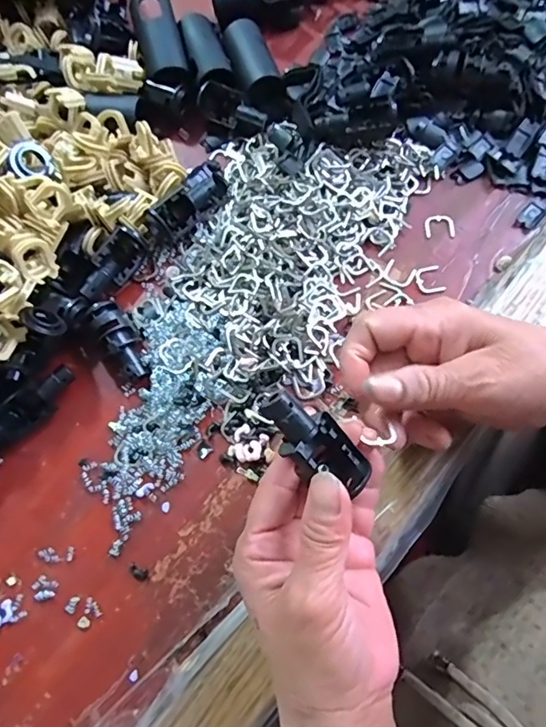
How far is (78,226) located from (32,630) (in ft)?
0.797

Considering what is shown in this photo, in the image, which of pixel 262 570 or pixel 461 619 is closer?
pixel 262 570

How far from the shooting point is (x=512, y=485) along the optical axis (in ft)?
1.262

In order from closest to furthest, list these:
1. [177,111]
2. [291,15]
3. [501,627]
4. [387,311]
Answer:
[387,311] < [501,627] < [177,111] < [291,15]

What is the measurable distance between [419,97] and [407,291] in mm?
143

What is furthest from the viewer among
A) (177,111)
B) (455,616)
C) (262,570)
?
(177,111)

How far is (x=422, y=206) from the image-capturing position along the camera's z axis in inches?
13.96

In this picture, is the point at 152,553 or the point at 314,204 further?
the point at 314,204

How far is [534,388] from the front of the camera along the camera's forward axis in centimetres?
22.1

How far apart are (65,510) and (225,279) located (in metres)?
0.171

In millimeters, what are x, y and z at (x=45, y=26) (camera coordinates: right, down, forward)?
(-180, -266, 404)

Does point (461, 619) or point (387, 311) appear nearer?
point (387, 311)

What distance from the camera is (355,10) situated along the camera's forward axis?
41.8 centimetres

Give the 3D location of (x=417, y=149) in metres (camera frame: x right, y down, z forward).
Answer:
(0.101, -0.149, 0.357)

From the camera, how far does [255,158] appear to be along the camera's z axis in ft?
1.190

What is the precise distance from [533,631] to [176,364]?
239 mm

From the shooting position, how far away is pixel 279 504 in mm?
222

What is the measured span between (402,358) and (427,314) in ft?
0.082

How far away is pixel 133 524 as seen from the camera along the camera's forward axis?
29.3 cm

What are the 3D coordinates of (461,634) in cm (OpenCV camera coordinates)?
(10.5, 15.1, 28.3)

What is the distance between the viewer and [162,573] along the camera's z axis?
0.285 m

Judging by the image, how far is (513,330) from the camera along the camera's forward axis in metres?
0.230

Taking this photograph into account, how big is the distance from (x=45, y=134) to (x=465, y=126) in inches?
11.92
